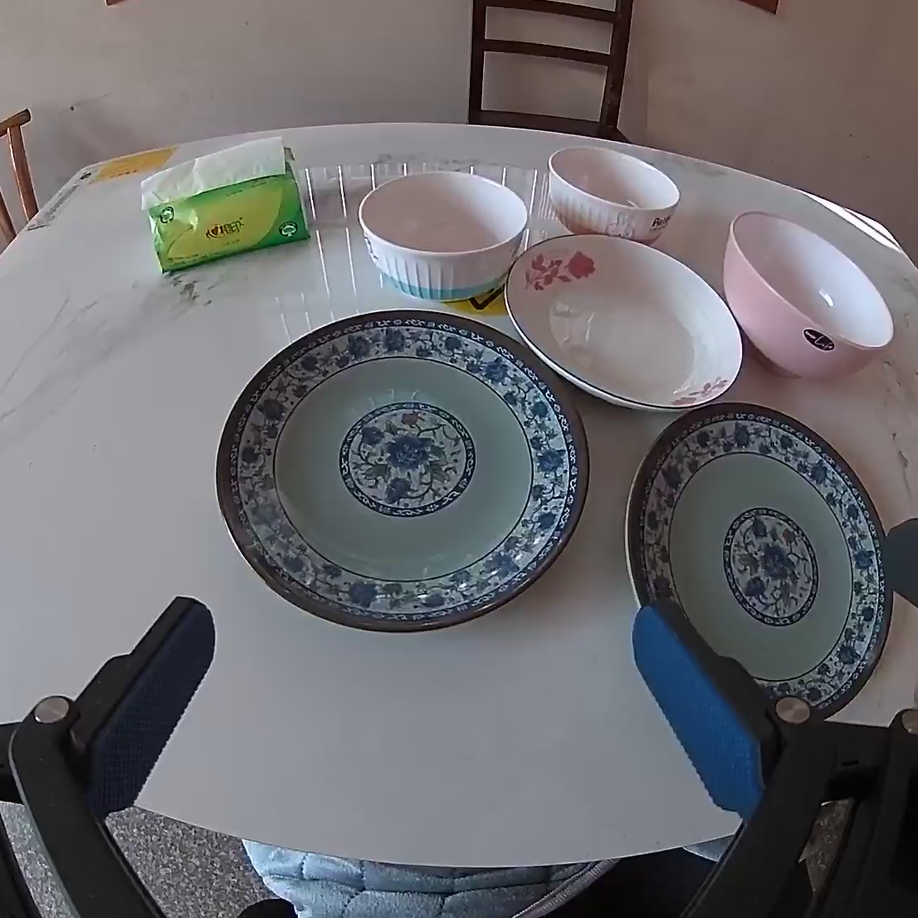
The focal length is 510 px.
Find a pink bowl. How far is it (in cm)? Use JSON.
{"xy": [802, 289], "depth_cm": 31.9}
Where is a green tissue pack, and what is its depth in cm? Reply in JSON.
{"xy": [225, 202], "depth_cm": 35.6}
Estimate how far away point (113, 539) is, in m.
0.260
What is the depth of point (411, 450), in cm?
28.4
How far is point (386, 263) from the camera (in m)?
0.316
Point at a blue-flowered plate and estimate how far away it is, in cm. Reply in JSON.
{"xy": [405, 461], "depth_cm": 28.0}
